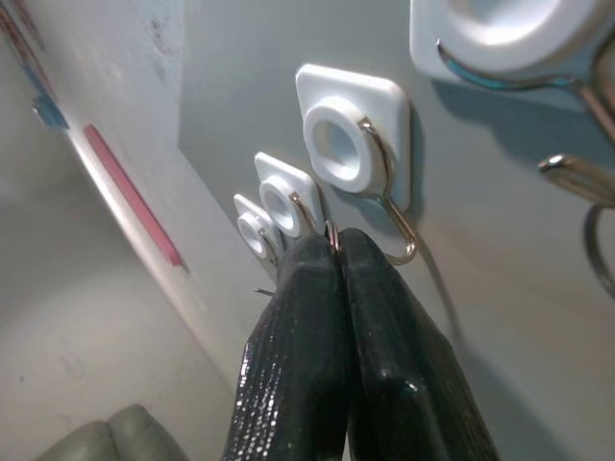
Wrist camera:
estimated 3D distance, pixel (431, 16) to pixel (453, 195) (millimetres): 43
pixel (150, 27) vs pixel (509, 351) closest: pixel (509, 351)
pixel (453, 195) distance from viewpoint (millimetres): 96
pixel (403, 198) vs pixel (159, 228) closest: pixel (403, 198)
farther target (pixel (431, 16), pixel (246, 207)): pixel (246, 207)
